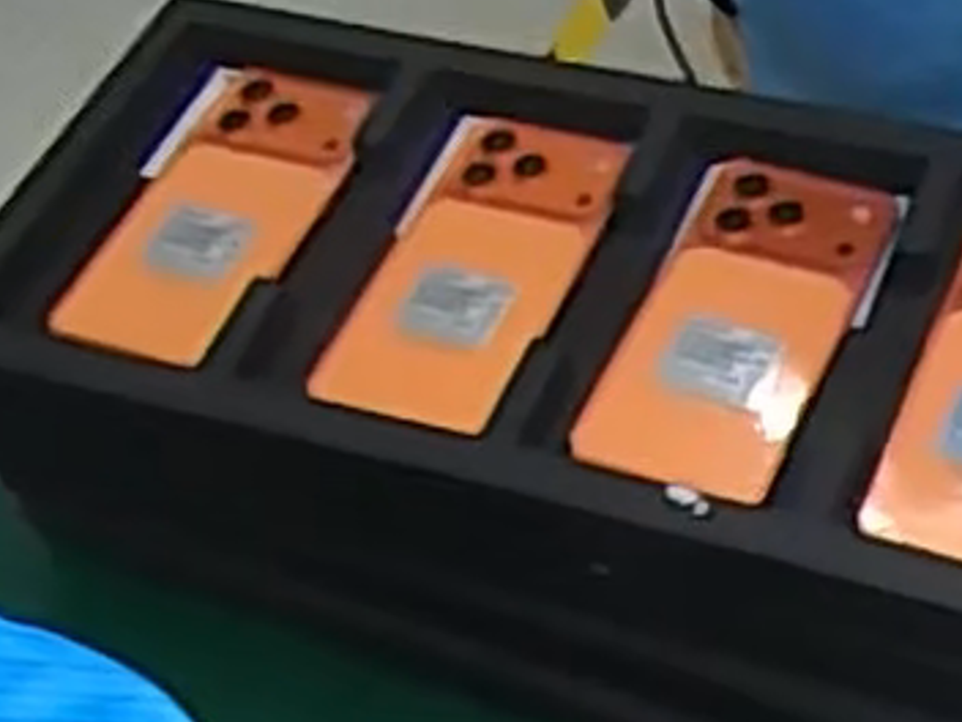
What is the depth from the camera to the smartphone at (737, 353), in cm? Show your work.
Opposite edges: (821, 176), (657, 485)
Physical span across the view ≈ 13.2 cm
Span in pixels = √((821 − 657)² + (485 − 176)²) = 350 px
Focal length ≈ 1930 px
Distance = focal length × physical span / span in pixels = 1930 × 13.2 / 350 = 72.8 cm
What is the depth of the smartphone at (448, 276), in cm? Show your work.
Opposite edges: (562, 130), (387, 420)
Physical span across the view ≈ 13.3 cm
Span in pixels = √((562 − 387)² + (420 − 130)²) = 339 px
Distance = focal length × physical span / span in pixels = 1930 × 13.3 / 339 = 75.7 cm
